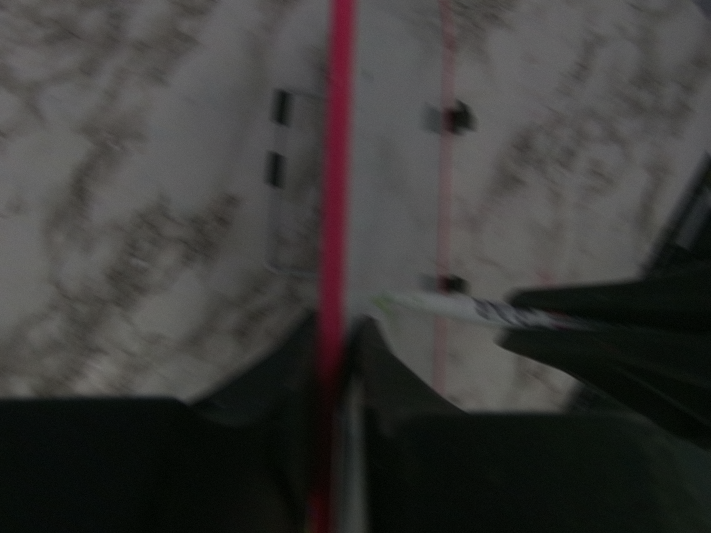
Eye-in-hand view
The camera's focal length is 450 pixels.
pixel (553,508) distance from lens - 29 millimetres.
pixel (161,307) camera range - 329 millimetres.
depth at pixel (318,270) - 367 millimetres.
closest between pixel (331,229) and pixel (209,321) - Pixel (331,229).
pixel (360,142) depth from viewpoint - 140 millimetres.
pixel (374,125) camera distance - 159 millimetres.
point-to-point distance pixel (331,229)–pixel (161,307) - 251 millimetres.
